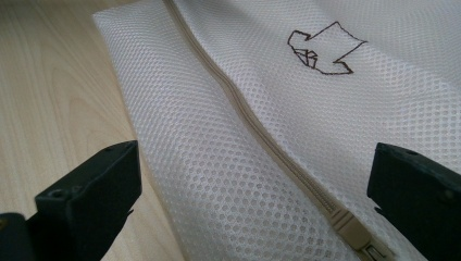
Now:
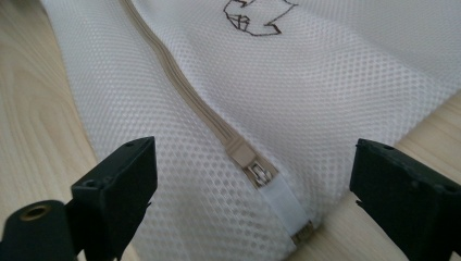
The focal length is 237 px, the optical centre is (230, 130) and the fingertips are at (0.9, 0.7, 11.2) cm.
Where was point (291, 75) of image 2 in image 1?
[373, 124]
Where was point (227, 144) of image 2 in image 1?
[331, 217]
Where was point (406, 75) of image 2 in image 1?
out of view
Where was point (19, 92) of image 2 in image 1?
[75, 124]
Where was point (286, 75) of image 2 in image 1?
[367, 123]
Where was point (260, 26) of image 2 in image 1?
[329, 64]
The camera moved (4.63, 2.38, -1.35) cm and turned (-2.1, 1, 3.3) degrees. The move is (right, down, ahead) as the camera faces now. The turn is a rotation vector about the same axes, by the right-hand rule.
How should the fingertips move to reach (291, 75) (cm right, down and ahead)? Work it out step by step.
In image 1: (373, 124)
Lens distortion: small
Corrected for the turn = (373, 124) rotated by (2.1, -1, -3.3) degrees = (367, 107)
Disparity in x = 367 − 291 = 76 px
Pixels from centre = 367 − 230 = 137 px
Depth = (focal length × move right − pixels from centre × move ahead) ÷ disparity = (237 × 4.63 − 137 × (-1.35)) ÷ 76 = (1097.31 − (-184.95)) ÷ 76 = 1282.26 ÷ 76 = 16.9 cm
Right of the camera = (x − centre x) × depth ÷ focal length = (291 − 230) × 16.9 ÷ 237 = 4.3 cm
Down from the camera = (y − centre y) × depth ÷ focal length = (75 − 130) × 16.9 ÷ 237 = -3.9 cm
Offset = (right, down, depth) − fingertips = (4.3, -3.9, 16.9) − (0.9, 0.7, 11.2) = (3.4, -4.6, 5.7) cm
Is that point where the fingertips would close? no
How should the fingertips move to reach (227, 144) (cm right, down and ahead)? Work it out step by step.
In image 1: (331, 217)
Lens distortion: small
Corrected for the turn = (331, 217) rotated by (2.1, -1, -3.3) degrees = (329, 201)
Disparity in x = 329 − 227 = 102 px
Pixels from centre = 329 − 230 = 99 px
Depth = (focal length × move right − pixels from centre × move ahead) ÷ disparity = (237 × 4.63 − 99 × (-1.35)) ÷ 102 = (1097.31 − (-133.65)) ÷ 102 = 1230.96 ÷ 102 = 12.1 cm
Right of the camera = (x − centre x) × depth ÷ focal length = (227 − 230) × 12.1 ÷ 237 = -0.2 cm
Down from the camera = (y − centre y) × depth ÷ focal length = (144 − 130) × 12.1 ÷ 237 = 0.7 cm
Offset = (right, down, depth) − fingertips = (-0.2, 0.7, 12.1) − (0.9, 0.7, 11.2) = (-1.1, 0.0, 0.9) cm
Is that point where the fingertips would close? maybe
